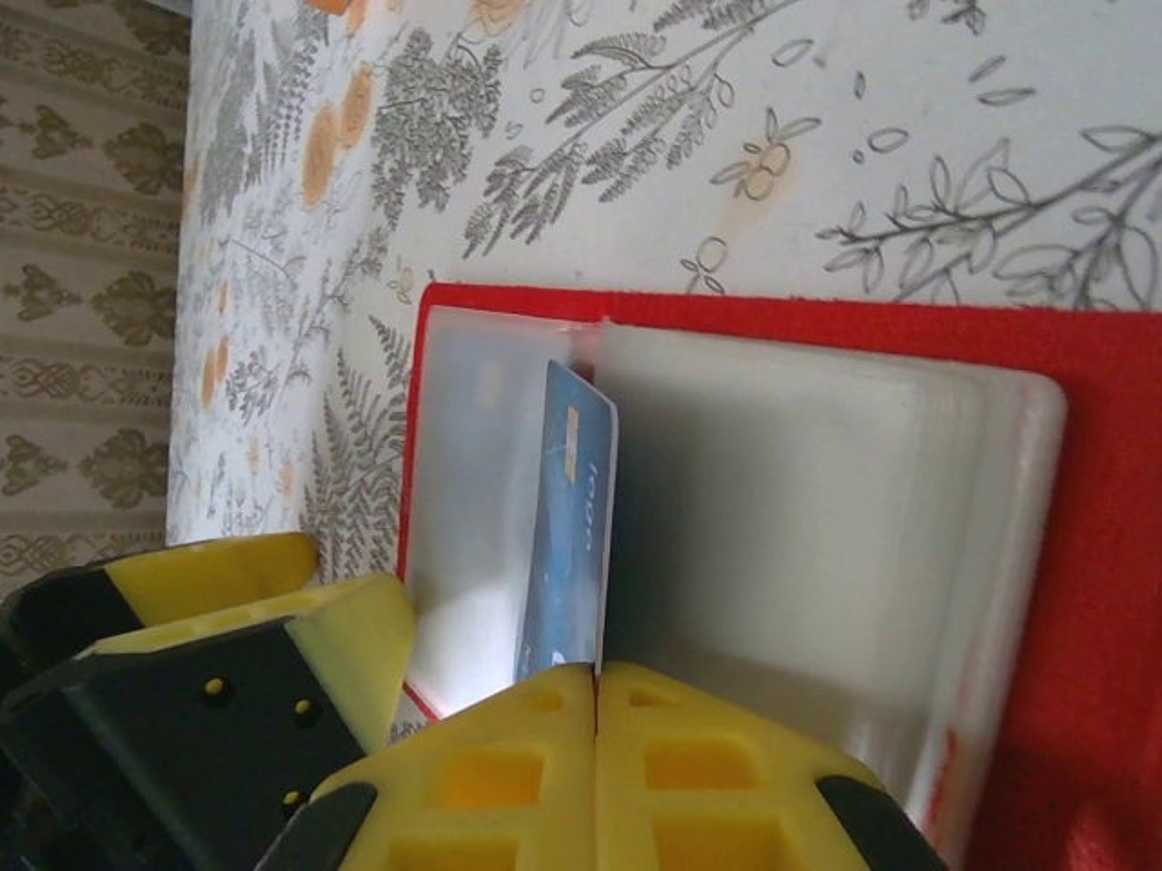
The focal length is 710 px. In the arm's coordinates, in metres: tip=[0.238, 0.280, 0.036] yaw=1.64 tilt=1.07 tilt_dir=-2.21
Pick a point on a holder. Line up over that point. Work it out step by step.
Holder: at (1088, 599)
Spot straight below the gripper: (678, 691)
Gap right in the picture ≈ 0.052 m
Gap up in the picture ≈ 0.014 m
Picture right, in the arm's axes = (cos(yaw), sin(yaw)) = (cos(1.64), sin(1.64)) = (-0.069, 0.998)
Picture up, in the arm's axes = (-sin(yaw), cos(yaw)) = (-0.998, -0.069)
Move = gap right * picture right + gap up * picture up = 0.052 * (-0.069, 0.998) + 0.014 * (-0.998, -0.069) = (-0.018, 0.051) m
New position = tip + move = (0.238, 0.280) + (-0.018, 0.051) = (0.220, 0.331) m
Distance to move = sqrt((-0.018)^2 + 0.051^2) = 0.054 m
Already lined up (within 0.02 m)? 0.054 >= 0.02, so no
